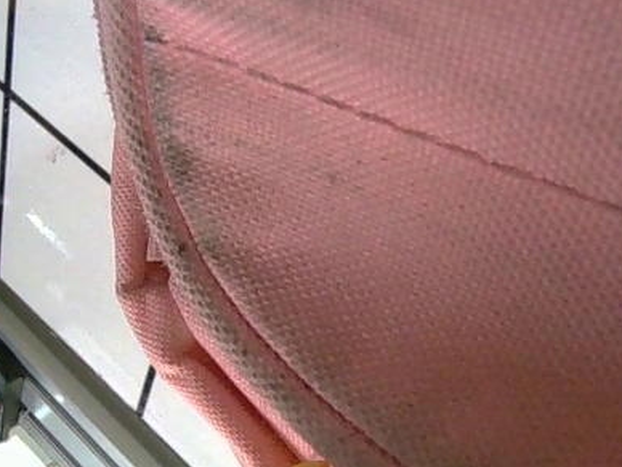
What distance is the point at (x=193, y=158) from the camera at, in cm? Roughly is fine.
11 centimetres
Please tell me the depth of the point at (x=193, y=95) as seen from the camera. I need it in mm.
108 millimetres
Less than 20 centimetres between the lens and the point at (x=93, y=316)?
no
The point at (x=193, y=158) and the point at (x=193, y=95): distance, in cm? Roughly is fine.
1 centimetre
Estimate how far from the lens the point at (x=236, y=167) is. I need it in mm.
104 millimetres
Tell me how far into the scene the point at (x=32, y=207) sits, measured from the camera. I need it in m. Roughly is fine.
0.26 metres
